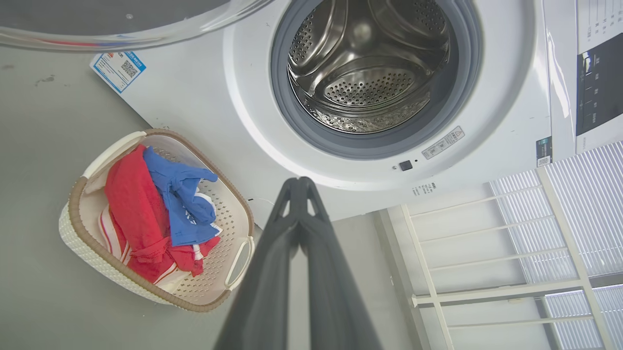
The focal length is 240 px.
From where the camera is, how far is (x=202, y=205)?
0.430m

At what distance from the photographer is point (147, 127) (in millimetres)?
547

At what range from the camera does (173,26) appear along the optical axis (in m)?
0.209

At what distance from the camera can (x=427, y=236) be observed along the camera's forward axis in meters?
1.858

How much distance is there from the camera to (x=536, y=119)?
389mm

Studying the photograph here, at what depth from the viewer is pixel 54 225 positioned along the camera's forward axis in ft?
1.198

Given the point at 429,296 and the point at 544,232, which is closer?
the point at 544,232

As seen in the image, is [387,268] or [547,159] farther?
[387,268]

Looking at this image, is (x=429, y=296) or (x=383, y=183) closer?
(x=383, y=183)

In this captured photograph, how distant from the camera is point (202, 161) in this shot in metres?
0.486

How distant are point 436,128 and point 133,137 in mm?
516

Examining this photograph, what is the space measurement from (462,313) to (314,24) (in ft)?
6.794

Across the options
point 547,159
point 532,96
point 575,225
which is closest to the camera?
point 532,96

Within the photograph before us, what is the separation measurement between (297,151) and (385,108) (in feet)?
1.473

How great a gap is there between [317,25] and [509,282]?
75.49 inches

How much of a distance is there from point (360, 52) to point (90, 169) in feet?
2.357

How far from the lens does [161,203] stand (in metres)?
0.392

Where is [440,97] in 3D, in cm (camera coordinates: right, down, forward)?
(23.6, -12.7, 42.2)

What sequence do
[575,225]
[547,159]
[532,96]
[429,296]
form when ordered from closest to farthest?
1. [532,96]
2. [547,159]
3. [575,225]
4. [429,296]

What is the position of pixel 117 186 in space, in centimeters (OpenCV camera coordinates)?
(-30.1, 2.8, 37.2)

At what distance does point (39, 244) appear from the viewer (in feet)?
1.128

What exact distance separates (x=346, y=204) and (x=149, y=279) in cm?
42.9

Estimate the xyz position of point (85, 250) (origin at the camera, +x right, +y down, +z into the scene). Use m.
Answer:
(-0.311, 0.115, 0.324)
